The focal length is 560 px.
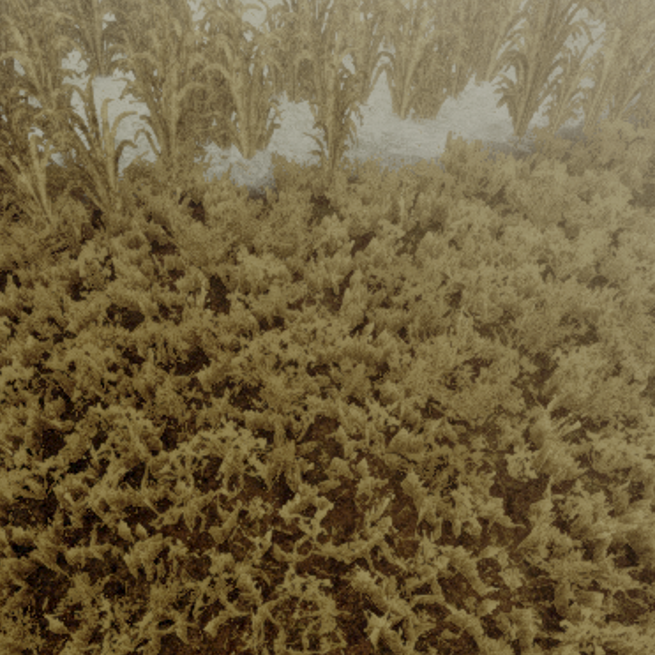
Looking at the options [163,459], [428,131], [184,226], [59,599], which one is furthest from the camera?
[428,131]

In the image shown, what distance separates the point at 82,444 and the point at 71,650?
5.98 ft

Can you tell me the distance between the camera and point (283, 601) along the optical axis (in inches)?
178

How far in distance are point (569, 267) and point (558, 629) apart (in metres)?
4.00

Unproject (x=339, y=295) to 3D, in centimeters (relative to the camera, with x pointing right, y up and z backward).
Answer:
(12, 34, -665)

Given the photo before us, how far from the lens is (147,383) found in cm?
539

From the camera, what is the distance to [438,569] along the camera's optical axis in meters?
4.66

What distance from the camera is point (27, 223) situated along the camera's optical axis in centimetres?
650

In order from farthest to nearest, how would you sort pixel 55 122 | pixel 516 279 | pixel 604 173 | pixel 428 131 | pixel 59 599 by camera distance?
pixel 428 131 → pixel 604 173 → pixel 55 122 → pixel 516 279 → pixel 59 599

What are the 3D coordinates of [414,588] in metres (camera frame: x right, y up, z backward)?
(0.71, -2.20, -4.59)

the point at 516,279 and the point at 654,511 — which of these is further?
the point at 516,279

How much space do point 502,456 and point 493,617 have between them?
1.52 meters

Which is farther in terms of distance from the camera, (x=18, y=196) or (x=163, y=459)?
(x=18, y=196)

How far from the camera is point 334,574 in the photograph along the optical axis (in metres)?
4.70

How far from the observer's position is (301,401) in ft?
17.4

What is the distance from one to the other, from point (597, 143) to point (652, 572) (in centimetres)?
540

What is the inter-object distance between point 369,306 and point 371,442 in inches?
65.2

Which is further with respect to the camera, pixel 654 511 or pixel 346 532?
pixel 654 511

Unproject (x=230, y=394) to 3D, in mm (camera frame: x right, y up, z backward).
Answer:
(-1009, -708, -5692)

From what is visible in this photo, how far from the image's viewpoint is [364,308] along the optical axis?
6.10 meters

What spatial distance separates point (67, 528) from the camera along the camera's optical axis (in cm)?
472

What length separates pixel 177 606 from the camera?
14.5ft

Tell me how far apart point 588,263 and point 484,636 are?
441cm
